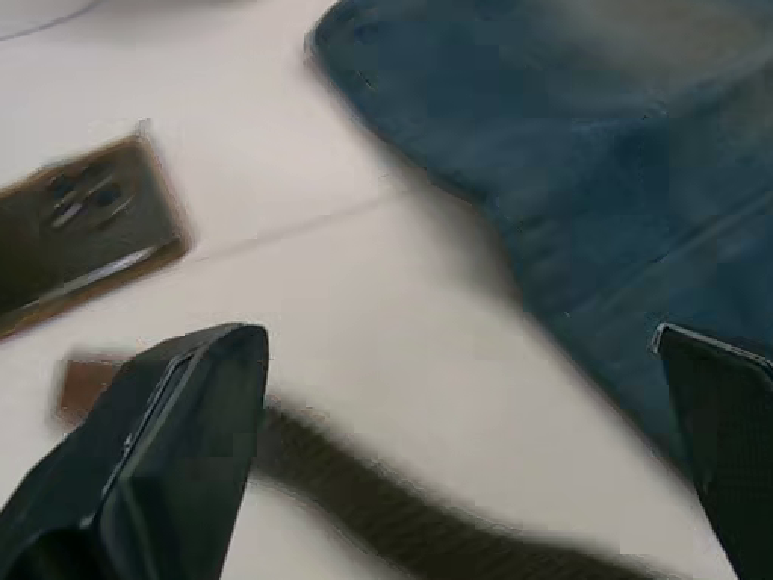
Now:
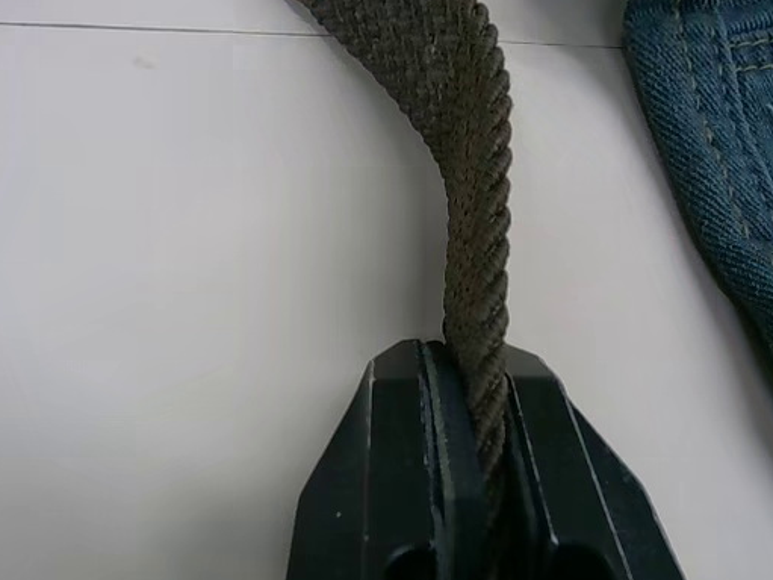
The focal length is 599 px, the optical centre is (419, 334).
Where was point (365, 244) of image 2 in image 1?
[463, 311]
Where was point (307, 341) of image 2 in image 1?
[458, 360]
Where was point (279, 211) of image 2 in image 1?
[417, 310]
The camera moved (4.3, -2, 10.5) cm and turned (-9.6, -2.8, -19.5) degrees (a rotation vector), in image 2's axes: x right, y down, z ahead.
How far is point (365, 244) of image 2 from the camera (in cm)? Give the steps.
Match in image 1: (463, 311)
Lens distortion: small
With the camera's turn undone = (463, 311) rotated by (9.6, 2.8, 19.5) degrees = (516, 232)
Parallax in x = 516 − 365 = 151 px
Pixels from centre = 516 − 419 = 97 px
Depth = (focal length × move right − pixels from centre × move ahead) ÷ parallax = (599 × 4.3 − 97 × 10.5) ÷ 151 = (2575.7 − 1018.5) ÷ 151 = 1557.2 ÷ 151 = 10.3 cm
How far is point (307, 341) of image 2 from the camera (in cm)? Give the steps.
Match in image 1: (458, 360)
Lens distortion: small
With the camera's turn undone = (458, 360) rotated by (9.6, 2.8, 19.5) degrees = (493, 278)
Parallax in x = 493 − 307 = 186 px
Pixels from centre = 493 − 419 = 74 px
Depth = (focal length × move right − pixels from centre × move ahead) ÷ parallax = (599 × 4.3 − 74 × 10.5) ÷ 186 = (2575.7 − 777) ÷ 186 = 1798.7 ÷ 186 = 9.7 cm
